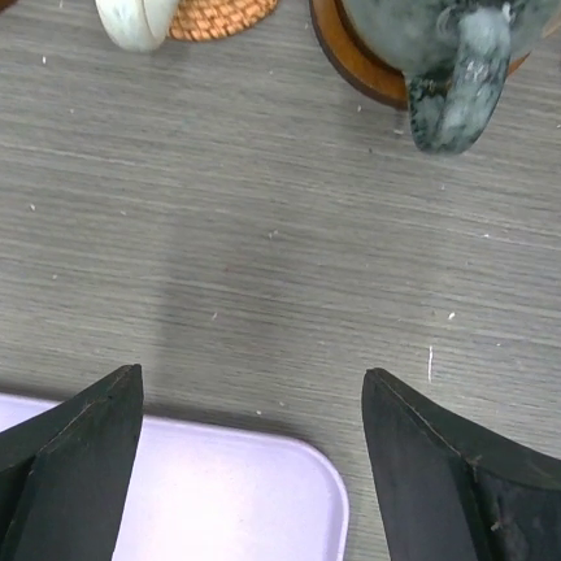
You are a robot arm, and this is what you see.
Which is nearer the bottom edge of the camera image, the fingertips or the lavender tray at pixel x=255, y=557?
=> the lavender tray at pixel x=255, y=557
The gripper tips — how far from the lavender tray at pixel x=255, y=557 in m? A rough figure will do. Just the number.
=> 0.14
